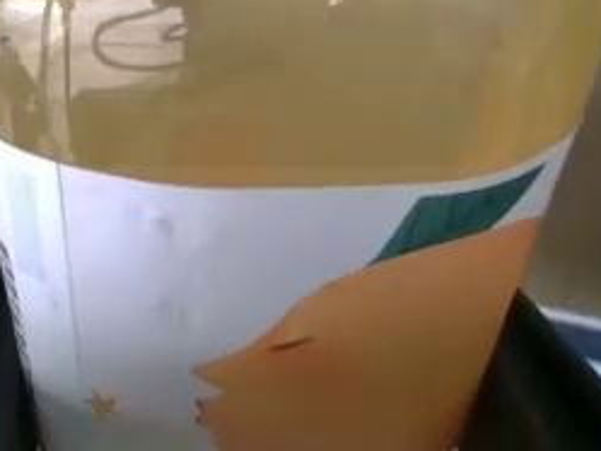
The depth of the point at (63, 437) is 92mm.
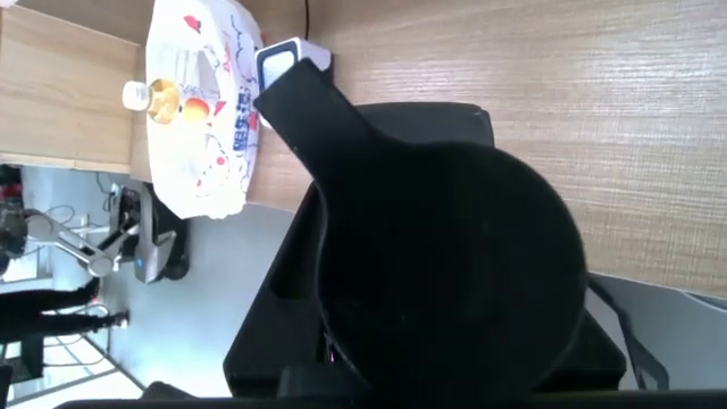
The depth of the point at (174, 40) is 624mm.
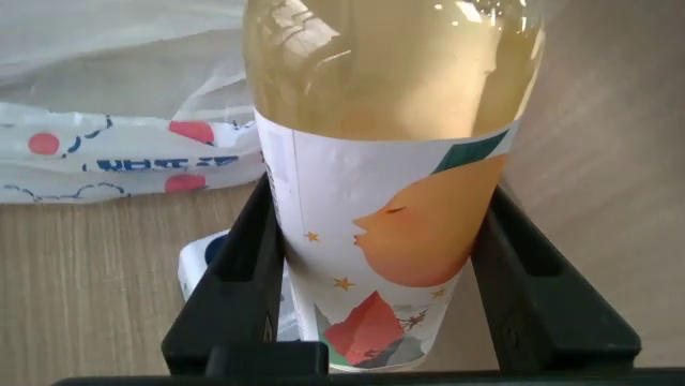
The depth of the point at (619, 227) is 292mm.
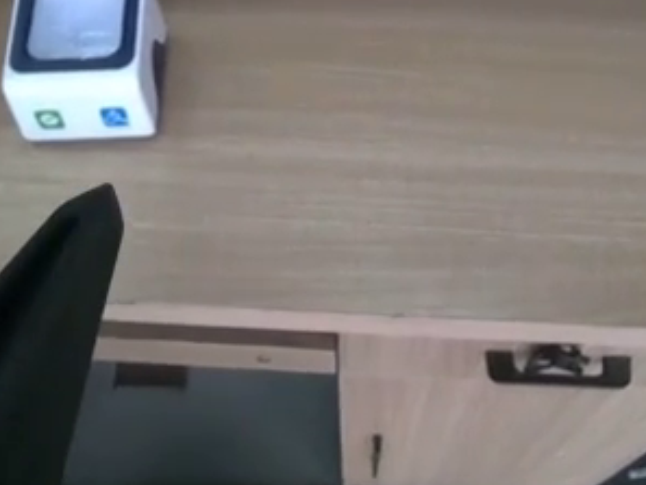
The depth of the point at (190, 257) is 450mm.
